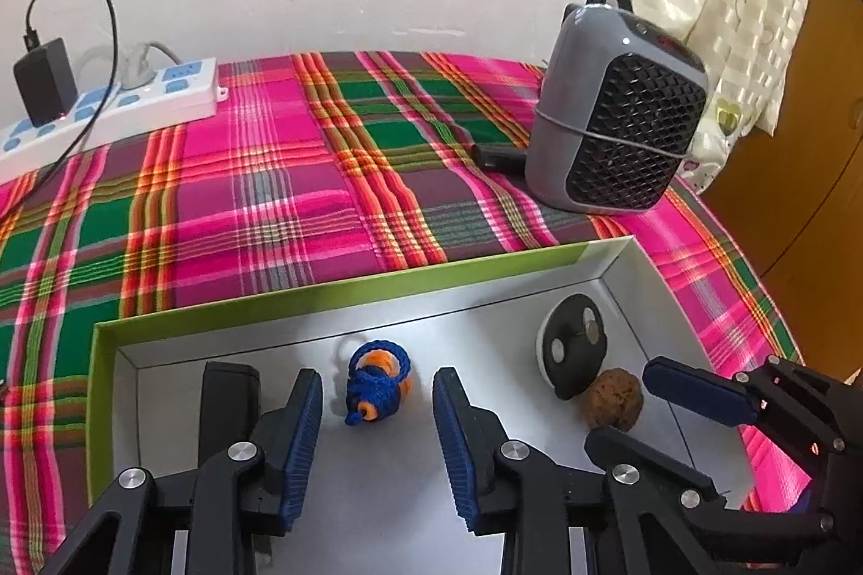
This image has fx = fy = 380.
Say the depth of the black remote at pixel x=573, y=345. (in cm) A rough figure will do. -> ~13 cm
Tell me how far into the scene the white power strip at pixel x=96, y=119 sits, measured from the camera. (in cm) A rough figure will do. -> ~20 cm
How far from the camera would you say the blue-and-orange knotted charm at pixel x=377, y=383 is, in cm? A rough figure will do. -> ~12 cm
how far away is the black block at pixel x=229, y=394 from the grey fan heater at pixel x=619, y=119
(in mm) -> ~214 mm
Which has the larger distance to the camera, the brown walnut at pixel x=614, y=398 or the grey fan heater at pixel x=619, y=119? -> The grey fan heater
